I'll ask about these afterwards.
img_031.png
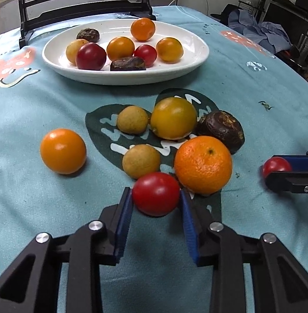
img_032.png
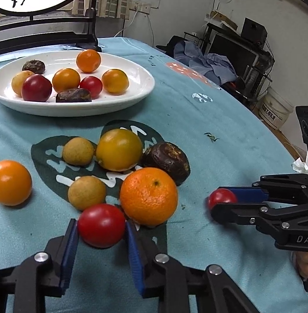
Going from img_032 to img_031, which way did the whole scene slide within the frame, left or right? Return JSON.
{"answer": "right"}

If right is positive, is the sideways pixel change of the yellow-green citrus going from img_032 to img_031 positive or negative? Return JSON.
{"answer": "positive"}

